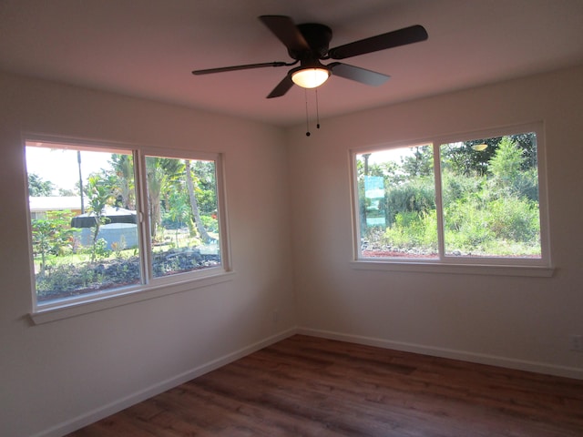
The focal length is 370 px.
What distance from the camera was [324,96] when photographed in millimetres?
3395

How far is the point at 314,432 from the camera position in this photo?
2504mm

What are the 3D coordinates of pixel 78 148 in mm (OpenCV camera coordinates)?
(-1648, -540, 2889)

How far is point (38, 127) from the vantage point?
2.61 m

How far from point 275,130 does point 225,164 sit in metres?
0.93

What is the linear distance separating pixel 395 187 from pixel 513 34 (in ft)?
6.09

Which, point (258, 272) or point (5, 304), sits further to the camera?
point (258, 272)

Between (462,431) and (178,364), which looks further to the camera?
(178,364)

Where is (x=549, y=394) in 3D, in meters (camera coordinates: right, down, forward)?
(1.94, 1.33, 2.81)

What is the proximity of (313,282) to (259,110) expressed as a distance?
2.09m

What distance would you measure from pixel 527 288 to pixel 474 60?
6.43ft

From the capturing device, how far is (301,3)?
184 cm

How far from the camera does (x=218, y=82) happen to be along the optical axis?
2848mm

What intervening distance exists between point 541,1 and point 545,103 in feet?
4.71

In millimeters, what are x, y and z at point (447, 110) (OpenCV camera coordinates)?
(1476, -1020, 3521)

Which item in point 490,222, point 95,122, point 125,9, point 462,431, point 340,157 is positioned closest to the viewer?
point 125,9

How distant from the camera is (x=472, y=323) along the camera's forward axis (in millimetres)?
3479

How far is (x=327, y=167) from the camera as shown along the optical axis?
4305 mm

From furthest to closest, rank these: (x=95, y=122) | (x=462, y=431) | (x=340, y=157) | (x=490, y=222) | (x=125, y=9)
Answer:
(x=340, y=157) → (x=490, y=222) → (x=95, y=122) → (x=462, y=431) → (x=125, y=9)

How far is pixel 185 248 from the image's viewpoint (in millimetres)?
3574

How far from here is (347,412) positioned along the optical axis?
272 centimetres

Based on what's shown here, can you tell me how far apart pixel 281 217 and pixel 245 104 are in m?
1.53
